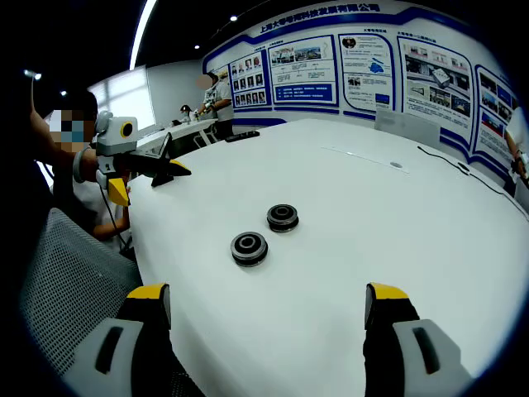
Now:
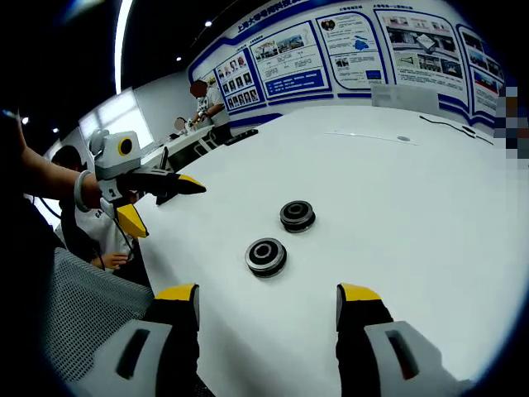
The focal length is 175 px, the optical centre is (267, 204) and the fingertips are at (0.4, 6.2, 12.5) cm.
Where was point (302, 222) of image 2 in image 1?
[287, 223]
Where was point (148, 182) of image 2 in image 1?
[141, 163]
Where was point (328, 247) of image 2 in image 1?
[307, 249]
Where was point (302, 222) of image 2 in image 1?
[286, 223]
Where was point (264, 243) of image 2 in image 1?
[250, 236]
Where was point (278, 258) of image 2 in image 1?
[260, 251]
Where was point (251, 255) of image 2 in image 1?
[236, 245]
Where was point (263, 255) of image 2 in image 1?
[247, 246]
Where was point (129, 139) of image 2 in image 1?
[131, 124]
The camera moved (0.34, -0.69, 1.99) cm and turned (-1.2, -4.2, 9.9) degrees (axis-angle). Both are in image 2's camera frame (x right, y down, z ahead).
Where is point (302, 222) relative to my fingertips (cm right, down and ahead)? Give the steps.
Same point in image 1: (287, 223)
Lens distortion: small
With the camera's turn undone = (287, 223) rotated by (1.2, 4.2, -9.9) degrees = (303, 215)
Shift in y = 215 - 222 = -7 px, too small to triangulate
Estimated depth ~ 19.9 cm
Right of the camera = (x - centre x) * depth / focal length = (302 - 267) * 19.9 / 175 = 4.0 cm
Down from the camera = (y - centre y) * depth / focal length = (222 - 204) * 19.9 / 175 = 2.0 cm
Offset = (right, down, depth) - fingertips = (4.0, 2.0, 19.9) - (0.4, 6.2, 12.5) = (3.6, -4.2, 7.4) cm
Would closing now pinch that exact spot? no
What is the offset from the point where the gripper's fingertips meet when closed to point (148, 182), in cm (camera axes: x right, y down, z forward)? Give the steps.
Same point in image 1: (141, 163)
Lens distortion: too large to triangulate
Estimated depth ~ 20.8 cm
Right of the camera ~ -17.2 cm
Down from the camera ~ -3.2 cm
Offset = (right, down, depth) - fingertips = (-17.2, -3.2, 20.8) - (0.4, 6.2, 12.5) = (-17.6, -9.4, 8.3) cm
Would closing now pinch that exact spot? no
